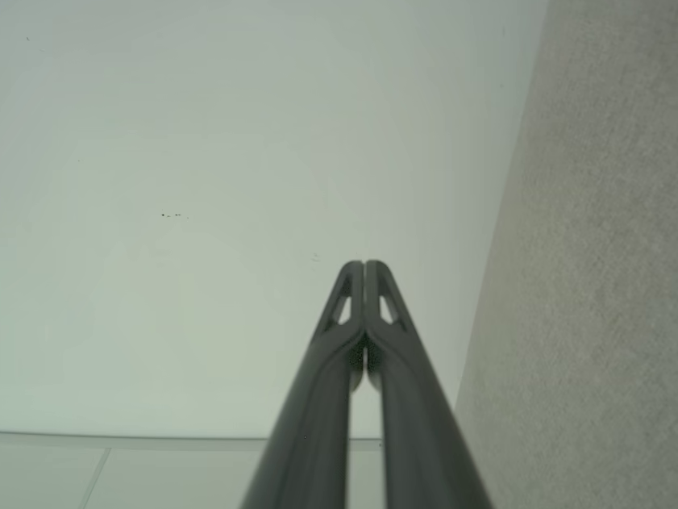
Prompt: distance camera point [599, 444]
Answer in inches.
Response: Roughly 8.6 inches.

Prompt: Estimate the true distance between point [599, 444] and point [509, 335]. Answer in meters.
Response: Roughly 0.148 meters.

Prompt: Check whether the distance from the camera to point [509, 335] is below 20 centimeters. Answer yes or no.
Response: No.

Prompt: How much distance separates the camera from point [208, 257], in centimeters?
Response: Roughly 76.8 centimeters.

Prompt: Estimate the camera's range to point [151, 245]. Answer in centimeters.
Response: Roughly 76.1 centimeters.

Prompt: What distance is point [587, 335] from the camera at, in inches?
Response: Roughly 9.1 inches.

